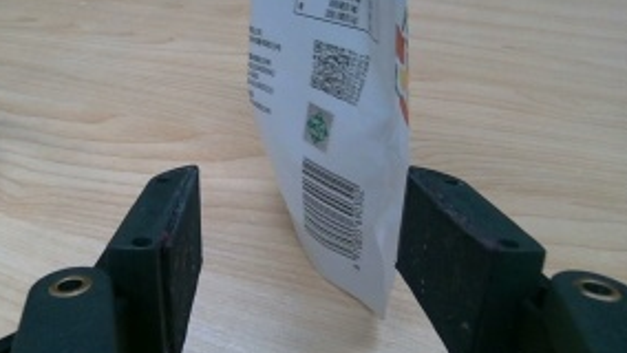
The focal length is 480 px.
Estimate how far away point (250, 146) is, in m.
0.241
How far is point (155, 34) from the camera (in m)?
0.341
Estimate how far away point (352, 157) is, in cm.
14.1
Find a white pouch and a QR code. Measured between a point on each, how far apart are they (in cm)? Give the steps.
White pouch: at (330, 25), depth ~ 13.6 cm
QR code: at (338, 69), depth ~ 13.7 cm
Gap across the image ~ 1.3 cm
Depth gap = 13.7 - 13.6 = 0.1 cm
Total distance = sqrt(gap across the image**2 + depth gap**2) = sqrt(1.3**2 + 0.1**2) = 1.3 cm
